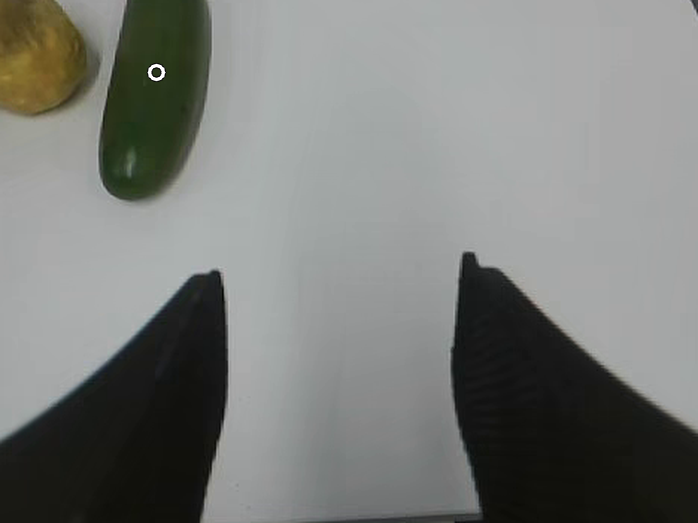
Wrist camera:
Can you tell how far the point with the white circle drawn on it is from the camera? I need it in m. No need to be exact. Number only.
0.40
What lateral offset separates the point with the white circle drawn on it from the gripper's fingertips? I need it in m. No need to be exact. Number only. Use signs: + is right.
-0.10
